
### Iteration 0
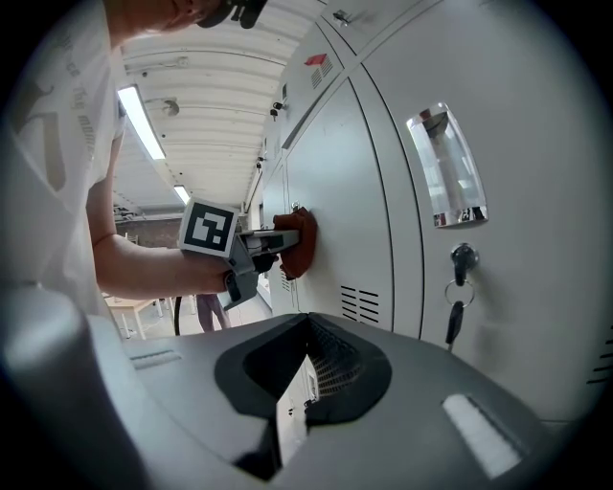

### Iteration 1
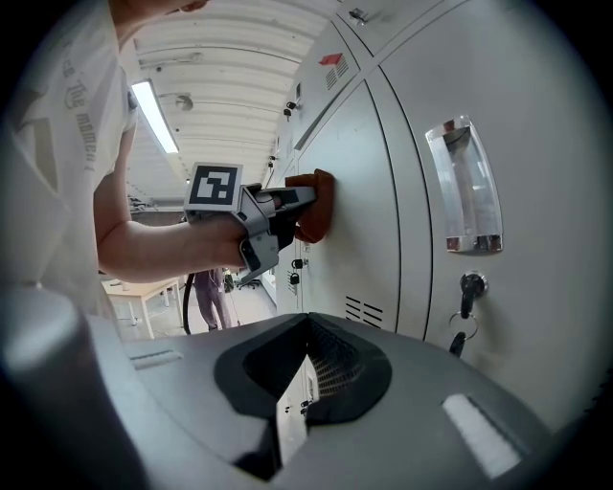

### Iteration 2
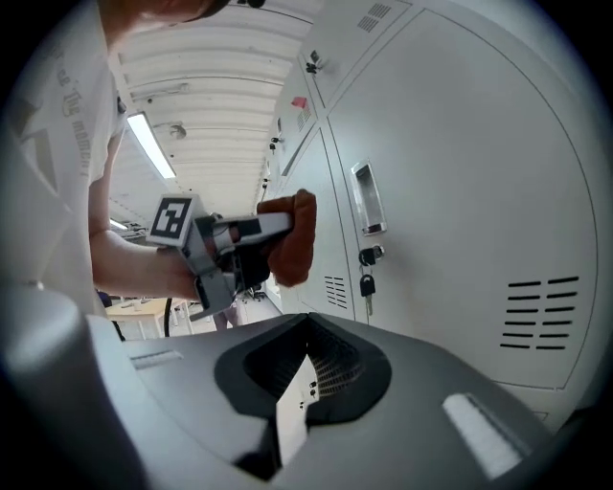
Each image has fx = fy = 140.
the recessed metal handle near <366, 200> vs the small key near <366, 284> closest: the small key
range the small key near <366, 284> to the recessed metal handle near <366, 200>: 11.2 cm
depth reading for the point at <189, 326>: 148.0 cm
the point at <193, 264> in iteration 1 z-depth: 15.7 cm
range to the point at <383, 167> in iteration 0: 12.9 cm
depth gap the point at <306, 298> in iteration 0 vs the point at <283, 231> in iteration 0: 6.8 cm
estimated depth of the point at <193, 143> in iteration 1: 164.5 cm
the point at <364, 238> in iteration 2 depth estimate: 19.8 cm
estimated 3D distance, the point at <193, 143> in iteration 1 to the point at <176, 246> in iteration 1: 274.0 cm
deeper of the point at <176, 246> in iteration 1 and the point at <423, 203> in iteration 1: the point at <176, 246> in iteration 1
